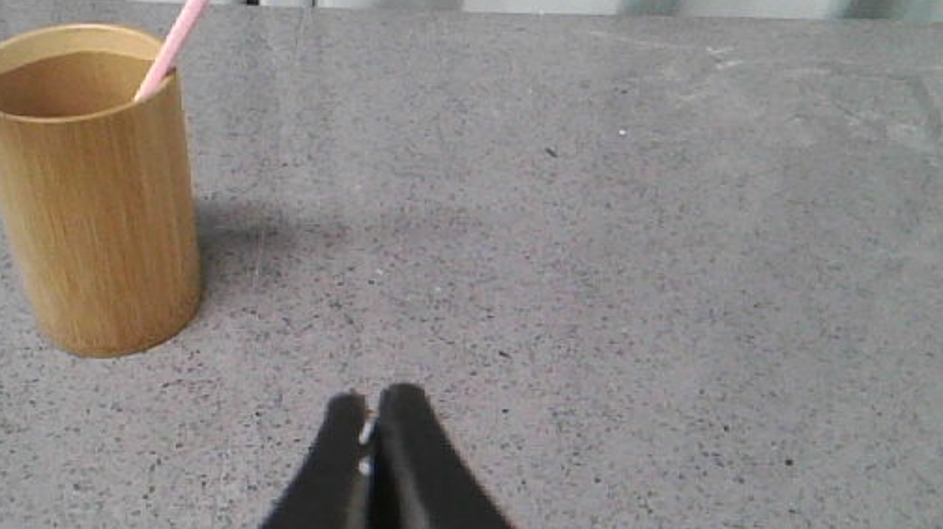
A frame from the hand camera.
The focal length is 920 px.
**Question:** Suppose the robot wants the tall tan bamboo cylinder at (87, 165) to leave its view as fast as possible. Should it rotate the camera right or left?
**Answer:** right

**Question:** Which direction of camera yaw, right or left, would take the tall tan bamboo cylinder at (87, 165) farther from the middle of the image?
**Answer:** right

